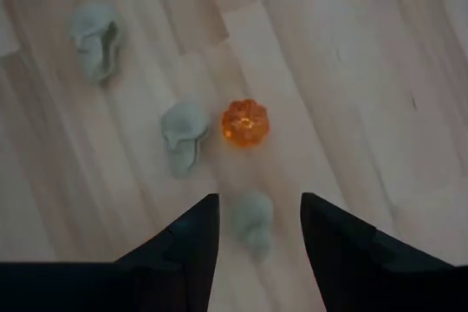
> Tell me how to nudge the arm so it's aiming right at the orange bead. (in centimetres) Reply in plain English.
Approximately 0.5cm to the left and 2.5cm up.
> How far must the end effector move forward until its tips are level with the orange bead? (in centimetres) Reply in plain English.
Around 3.3cm to go.
